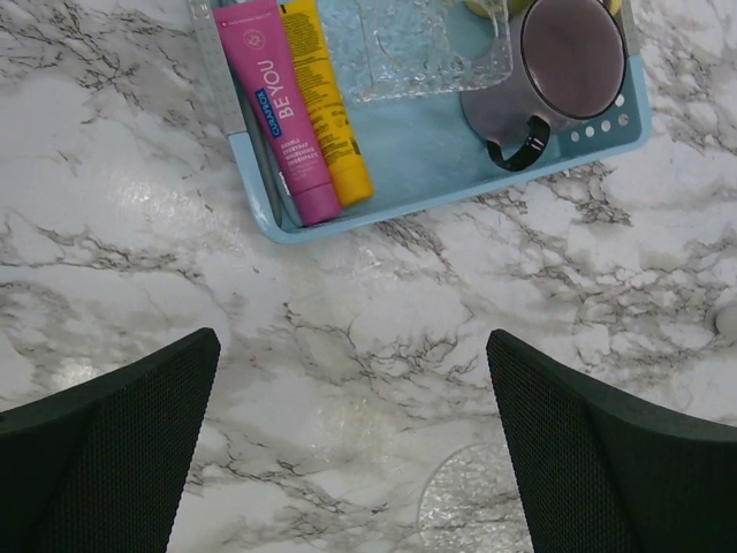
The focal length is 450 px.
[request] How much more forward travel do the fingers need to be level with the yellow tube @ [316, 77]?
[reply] 9.0 inches
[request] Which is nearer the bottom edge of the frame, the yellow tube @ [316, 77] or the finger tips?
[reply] the finger tips
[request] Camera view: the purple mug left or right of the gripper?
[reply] right
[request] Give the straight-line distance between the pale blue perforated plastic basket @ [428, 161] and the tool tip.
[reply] 9.9 inches
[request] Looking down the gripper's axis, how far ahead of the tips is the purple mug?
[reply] 8.4 inches
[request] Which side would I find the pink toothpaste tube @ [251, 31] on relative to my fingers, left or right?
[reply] left
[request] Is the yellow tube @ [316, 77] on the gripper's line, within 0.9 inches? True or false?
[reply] false
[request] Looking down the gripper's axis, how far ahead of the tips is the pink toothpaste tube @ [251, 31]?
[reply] 9.2 inches
